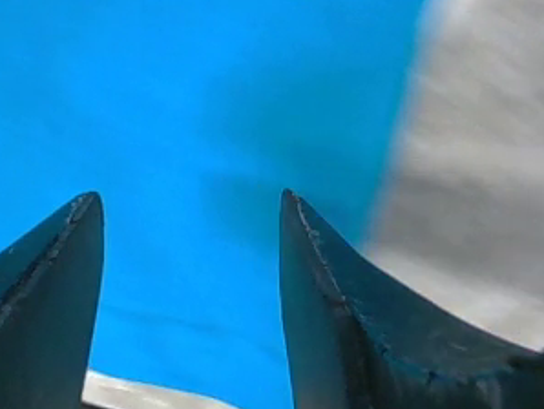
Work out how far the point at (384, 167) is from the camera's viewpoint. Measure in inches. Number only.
7.4

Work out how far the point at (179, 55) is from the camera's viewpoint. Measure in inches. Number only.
7.2

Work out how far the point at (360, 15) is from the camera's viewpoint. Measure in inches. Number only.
6.8

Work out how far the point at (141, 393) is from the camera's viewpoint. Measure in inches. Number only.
9.1

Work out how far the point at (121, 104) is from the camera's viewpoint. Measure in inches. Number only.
7.6

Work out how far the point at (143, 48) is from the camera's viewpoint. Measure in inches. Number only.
7.3

